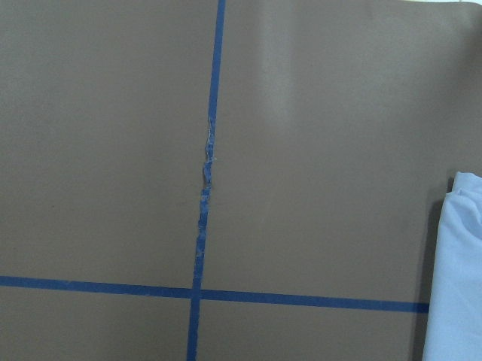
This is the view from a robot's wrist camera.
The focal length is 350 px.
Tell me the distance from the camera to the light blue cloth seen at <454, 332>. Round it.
Approximately 35 centimetres.
